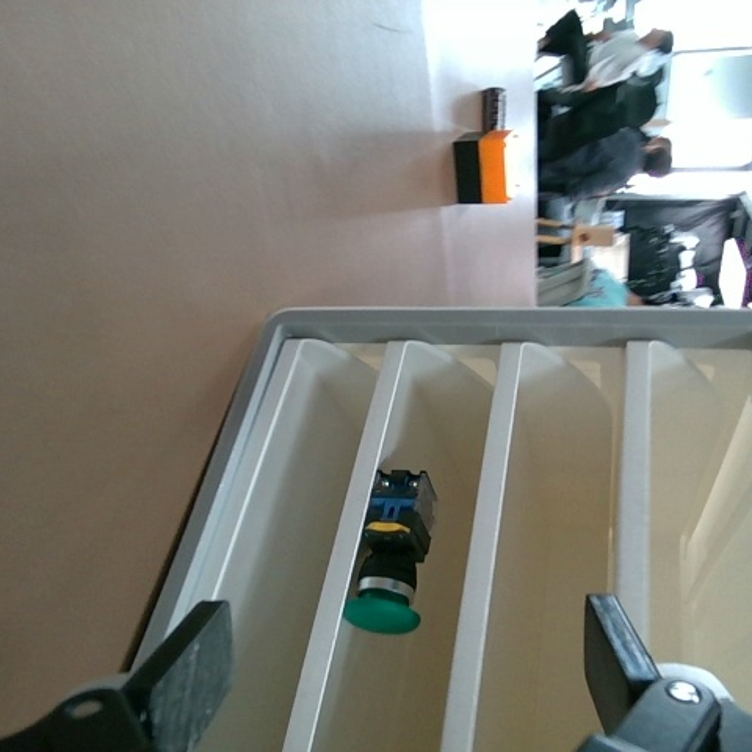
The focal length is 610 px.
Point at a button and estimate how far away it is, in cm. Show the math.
Position in the image: (390, 558)
Edge pixels: (378, 633), (404, 471)
Apparent size = √((404 − 378)² + (633 − 471)²) = 164 px
Real size ≈ 8.1 cm
Distance from the camera = focal length × real size ÷ apparent size = 610 × 8.1 ÷ 164 = 30.1 cm
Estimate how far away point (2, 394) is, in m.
0.211
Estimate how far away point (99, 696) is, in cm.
10.7
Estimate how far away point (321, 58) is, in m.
0.412
